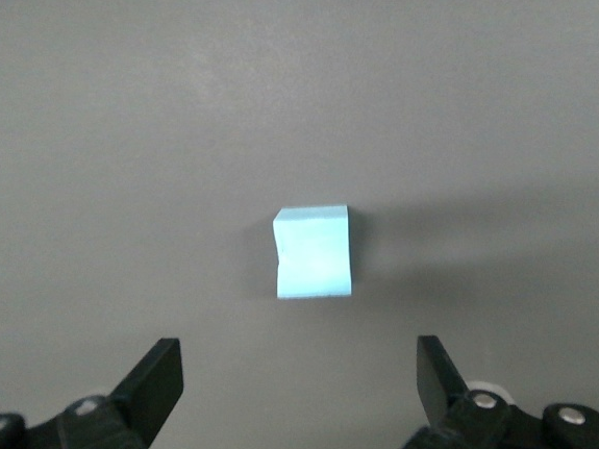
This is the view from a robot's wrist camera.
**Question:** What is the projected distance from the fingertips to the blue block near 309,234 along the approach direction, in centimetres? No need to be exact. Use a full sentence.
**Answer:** The along-axis distance from the fingertips to the blue block near 309,234 works out to 14 cm.

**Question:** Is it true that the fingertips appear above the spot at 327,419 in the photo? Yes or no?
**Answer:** Yes.

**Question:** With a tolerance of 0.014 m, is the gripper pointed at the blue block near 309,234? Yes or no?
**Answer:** no

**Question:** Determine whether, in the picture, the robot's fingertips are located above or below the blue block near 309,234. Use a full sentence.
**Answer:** In the picture, the robot's fingertips are below the blue block near 309,234.

